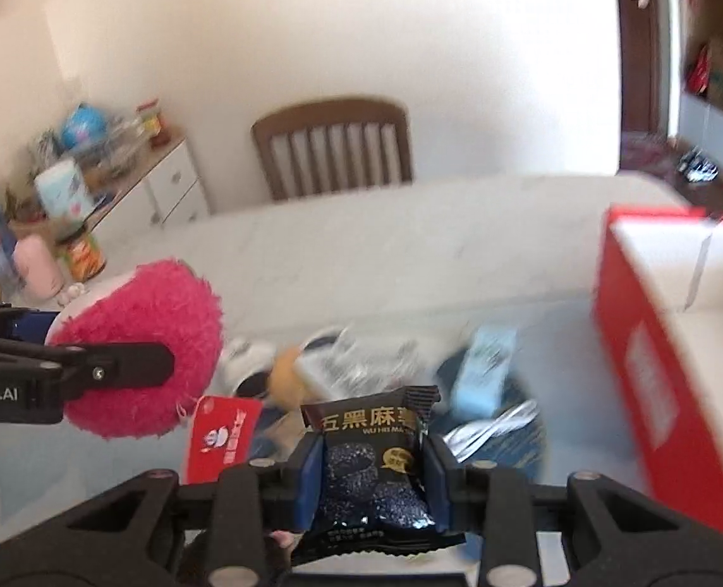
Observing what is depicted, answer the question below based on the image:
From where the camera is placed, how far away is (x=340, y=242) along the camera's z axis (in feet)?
1.883

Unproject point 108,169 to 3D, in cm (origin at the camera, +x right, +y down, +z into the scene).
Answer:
(-60.4, -30.8, 98.3)

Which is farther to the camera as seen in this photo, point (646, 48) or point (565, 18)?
point (646, 48)

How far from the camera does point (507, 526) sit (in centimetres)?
6.7

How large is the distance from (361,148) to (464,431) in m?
1.015

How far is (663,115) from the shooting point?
2.482m

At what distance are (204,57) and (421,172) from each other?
2.320 ft

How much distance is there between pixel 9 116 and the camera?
0.902 meters

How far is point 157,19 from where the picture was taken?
3.482ft

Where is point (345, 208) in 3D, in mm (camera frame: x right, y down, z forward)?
(-23, -117, 644)

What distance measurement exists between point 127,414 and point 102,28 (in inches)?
54.07

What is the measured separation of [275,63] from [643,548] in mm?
1318

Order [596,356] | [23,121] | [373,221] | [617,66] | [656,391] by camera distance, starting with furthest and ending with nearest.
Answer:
[617,66], [23,121], [373,221], [596,356], [656,391]

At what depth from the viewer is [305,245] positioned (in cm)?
58.3

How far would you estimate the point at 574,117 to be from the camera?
119.8 cm

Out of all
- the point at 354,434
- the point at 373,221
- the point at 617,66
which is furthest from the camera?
the point at 617,66

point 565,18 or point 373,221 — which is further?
point 565,18

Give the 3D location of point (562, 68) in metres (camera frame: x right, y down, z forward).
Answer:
(0.549, -0.638, 1.117)

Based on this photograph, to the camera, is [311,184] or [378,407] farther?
[311,184]

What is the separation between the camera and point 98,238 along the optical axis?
0.823 meters

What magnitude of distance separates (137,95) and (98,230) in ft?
2.001

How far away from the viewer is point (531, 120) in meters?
1.217

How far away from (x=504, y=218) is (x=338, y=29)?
849mm
